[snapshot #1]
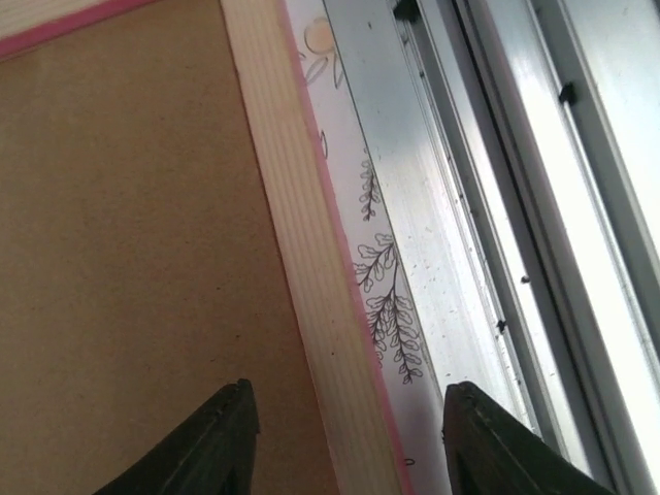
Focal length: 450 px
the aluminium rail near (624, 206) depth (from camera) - 4.3 inches.
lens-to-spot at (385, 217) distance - 4.8 inches.
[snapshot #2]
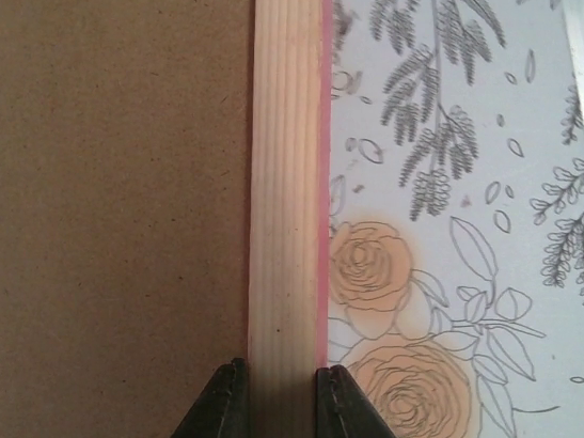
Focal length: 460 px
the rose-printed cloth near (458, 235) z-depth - 5.3 inches.
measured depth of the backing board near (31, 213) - 5.5 inches.
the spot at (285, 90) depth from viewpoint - 3.8 inches.
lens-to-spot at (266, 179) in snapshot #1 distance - 5.0 inches.
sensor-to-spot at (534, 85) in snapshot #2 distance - 5.3 inches.
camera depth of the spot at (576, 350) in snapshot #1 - 5.0 inches.
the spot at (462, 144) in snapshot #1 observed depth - 5.3 inches.
